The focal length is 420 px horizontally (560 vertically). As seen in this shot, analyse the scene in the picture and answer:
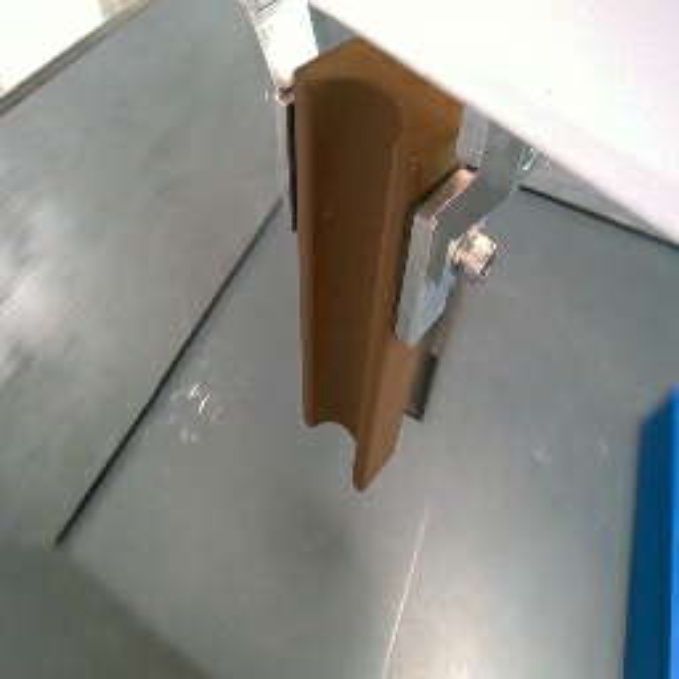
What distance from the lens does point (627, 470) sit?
34.4 cm

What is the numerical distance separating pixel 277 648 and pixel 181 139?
1.196 feet

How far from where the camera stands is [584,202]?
0.486 m

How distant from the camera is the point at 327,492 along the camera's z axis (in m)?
0.341

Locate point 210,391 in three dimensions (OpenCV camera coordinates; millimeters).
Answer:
(-112, 34, 385)

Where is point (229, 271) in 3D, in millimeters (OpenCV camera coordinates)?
(-108, -56, 438)

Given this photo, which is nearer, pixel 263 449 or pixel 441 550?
pixel 441 550

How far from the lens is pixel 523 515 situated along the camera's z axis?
0.328 meters

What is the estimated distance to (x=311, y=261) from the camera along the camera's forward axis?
166mm

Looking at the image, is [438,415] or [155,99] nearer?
[438,415]

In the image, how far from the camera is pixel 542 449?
0.355 meters

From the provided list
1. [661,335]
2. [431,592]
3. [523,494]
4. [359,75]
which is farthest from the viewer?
[661,335]

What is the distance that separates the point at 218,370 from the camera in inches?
15.60

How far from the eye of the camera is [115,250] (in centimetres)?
36.9

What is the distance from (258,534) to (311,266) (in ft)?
0.702

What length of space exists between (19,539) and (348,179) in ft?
1.052

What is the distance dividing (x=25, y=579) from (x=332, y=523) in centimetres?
21.5

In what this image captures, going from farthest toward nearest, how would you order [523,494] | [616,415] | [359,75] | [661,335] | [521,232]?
[521,232]
[661,335]
[616,415]
[523,494]
[359,75]

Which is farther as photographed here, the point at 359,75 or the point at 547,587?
the point at 547,587

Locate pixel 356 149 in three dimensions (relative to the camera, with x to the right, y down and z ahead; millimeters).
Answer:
(8, -47, 135)

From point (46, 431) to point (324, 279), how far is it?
0.895 ft

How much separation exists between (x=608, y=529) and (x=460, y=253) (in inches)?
12.10

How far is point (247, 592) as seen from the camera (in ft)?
1.002
